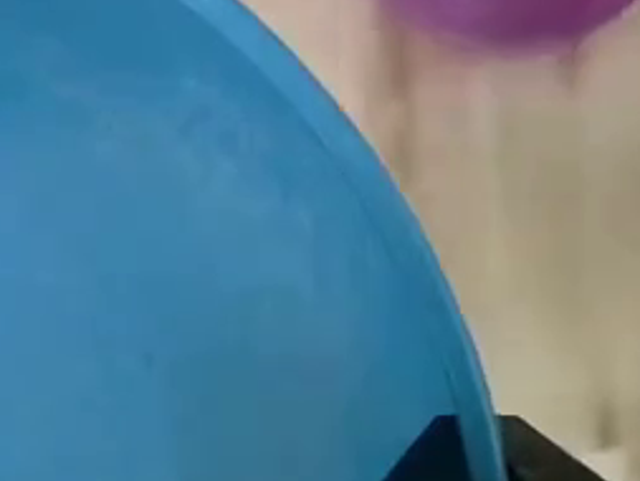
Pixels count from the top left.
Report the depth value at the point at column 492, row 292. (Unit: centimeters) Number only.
31.7

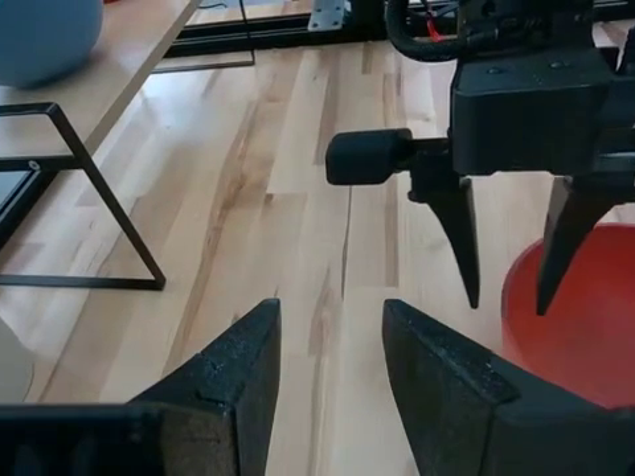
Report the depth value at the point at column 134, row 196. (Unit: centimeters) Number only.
46.0

